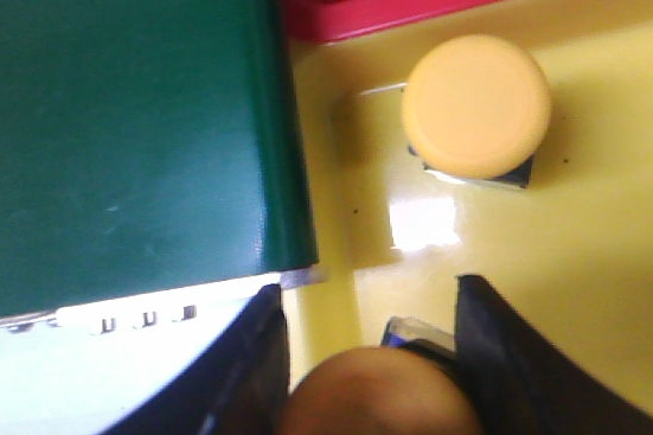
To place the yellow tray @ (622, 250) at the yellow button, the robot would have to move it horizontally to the left in the image.
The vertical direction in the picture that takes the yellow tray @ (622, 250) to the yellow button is up.
